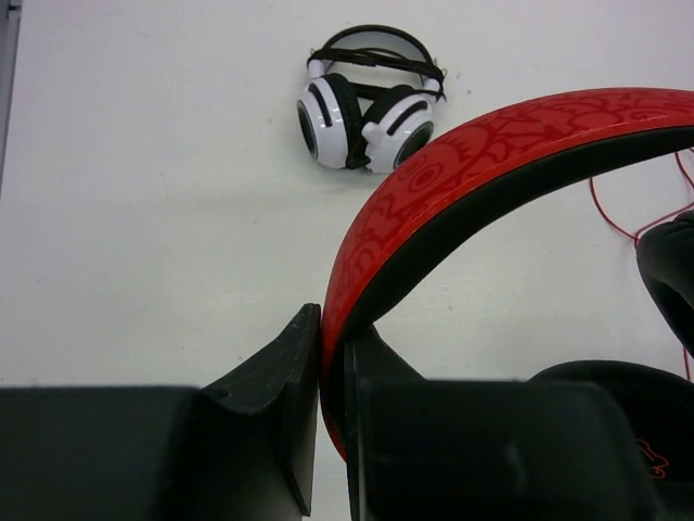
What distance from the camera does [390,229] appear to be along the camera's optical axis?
9.9 centimetres

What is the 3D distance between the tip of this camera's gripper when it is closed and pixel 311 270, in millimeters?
334

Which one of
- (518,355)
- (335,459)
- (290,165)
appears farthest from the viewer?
(290,165)

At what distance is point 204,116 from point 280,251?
19.4 cm

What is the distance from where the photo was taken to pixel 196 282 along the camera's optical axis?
0.469 metres

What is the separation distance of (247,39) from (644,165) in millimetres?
540

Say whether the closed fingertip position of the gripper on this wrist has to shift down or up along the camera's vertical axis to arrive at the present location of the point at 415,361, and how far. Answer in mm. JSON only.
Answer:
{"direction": "down", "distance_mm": 89}

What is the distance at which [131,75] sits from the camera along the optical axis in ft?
1.701

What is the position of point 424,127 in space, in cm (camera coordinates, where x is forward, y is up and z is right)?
(44.9, 14.7, 7.9)

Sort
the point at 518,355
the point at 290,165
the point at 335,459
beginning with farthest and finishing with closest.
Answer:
the point at 290,165 → the point at 518,355 → the point at 335,459

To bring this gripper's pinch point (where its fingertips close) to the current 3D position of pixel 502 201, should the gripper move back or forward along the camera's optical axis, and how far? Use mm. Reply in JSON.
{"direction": "back", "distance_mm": 54}

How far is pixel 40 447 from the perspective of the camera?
0.104 feet

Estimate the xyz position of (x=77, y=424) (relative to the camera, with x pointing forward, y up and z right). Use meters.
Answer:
(0.033, -0.012, -0.021)

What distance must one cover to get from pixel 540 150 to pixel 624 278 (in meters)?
0.512

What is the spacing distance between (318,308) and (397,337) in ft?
1.113

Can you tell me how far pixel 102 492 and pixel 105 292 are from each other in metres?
0.496

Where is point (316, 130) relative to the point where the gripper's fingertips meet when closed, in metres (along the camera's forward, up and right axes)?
(0.284, 0.155, -0.029)

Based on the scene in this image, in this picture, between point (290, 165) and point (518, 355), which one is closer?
point (518, 355)

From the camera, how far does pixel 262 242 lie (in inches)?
19.08

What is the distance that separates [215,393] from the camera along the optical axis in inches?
2.87

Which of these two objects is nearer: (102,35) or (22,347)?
(22,347)

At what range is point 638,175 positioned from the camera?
541 mm

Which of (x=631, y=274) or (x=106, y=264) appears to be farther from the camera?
(x=631, y=274)

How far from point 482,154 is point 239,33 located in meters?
0.554

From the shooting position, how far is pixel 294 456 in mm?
80

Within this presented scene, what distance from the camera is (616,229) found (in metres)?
0.522

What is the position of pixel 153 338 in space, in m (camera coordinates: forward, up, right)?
(0.452, -0.077, -0.211)
